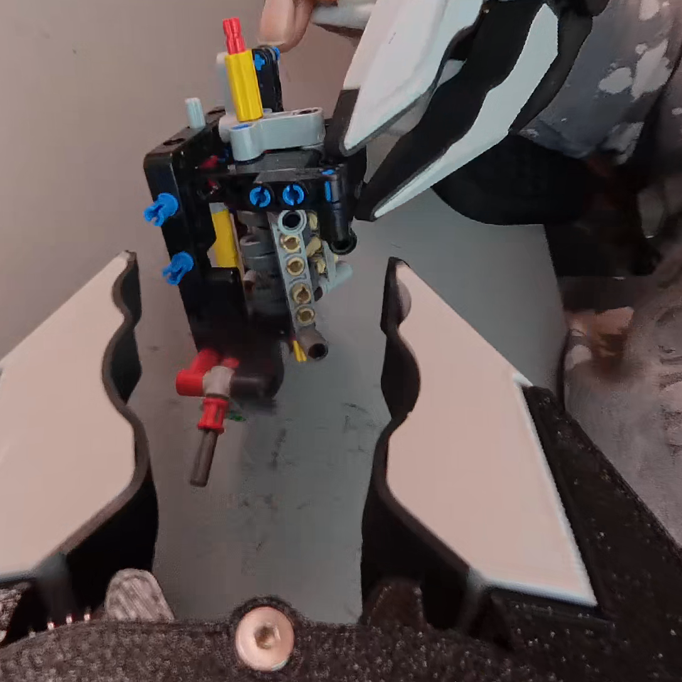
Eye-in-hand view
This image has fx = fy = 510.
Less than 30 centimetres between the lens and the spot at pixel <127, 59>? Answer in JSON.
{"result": true}
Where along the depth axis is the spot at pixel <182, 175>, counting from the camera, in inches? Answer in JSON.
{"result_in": 4.6}
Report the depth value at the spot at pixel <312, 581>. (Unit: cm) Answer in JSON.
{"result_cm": 18.0}
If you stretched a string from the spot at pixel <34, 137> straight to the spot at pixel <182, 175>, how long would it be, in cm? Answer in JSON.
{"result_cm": 11.0}
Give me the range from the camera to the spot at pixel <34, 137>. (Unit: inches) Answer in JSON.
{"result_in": 7.0}
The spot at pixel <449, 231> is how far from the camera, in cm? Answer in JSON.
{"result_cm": 30.9}
